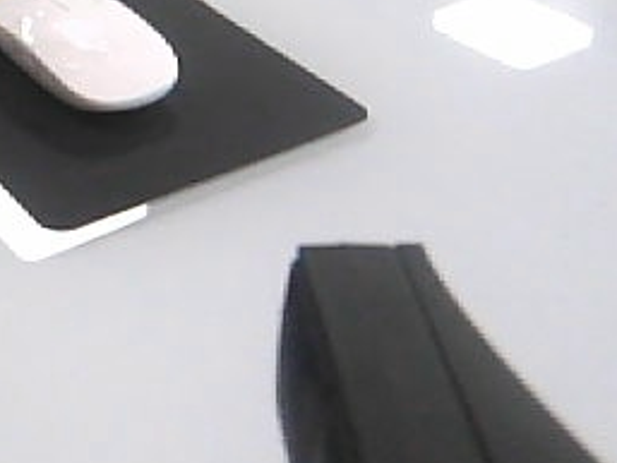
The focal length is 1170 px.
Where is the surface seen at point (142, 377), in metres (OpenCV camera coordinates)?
(-0.052, 0.046, 0.381)

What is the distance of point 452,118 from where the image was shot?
0.538 m

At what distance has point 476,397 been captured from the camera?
95mm

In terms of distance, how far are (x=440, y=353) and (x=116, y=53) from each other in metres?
0.413

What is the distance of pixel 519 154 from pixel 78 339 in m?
0.222

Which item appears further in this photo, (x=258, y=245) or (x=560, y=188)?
(x=560, y=188)

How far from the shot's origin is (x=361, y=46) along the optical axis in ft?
1.904

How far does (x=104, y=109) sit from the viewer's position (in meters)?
0.477

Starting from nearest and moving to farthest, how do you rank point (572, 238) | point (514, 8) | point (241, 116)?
point (572, 238)
point (241, 116)
point (514, 8)

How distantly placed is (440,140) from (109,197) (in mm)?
153

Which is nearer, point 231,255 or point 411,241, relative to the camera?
point 231,255

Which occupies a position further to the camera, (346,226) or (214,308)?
(346,226)

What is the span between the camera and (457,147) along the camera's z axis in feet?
1.699

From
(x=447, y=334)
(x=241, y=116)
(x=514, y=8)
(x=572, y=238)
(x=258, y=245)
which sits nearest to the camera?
(x=447, y=334)

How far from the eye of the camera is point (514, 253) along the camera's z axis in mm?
465

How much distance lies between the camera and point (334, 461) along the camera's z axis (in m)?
0.093

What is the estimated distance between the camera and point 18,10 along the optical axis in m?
0.509

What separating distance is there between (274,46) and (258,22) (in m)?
0.025

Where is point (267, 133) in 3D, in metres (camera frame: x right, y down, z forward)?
(-0.017, -0.041, 0.501)

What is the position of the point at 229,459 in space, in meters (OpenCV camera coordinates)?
(-0.024, 0.066, 0.361)

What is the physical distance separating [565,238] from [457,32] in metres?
0.166

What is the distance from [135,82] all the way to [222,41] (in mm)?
87

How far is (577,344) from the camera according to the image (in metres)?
0.428
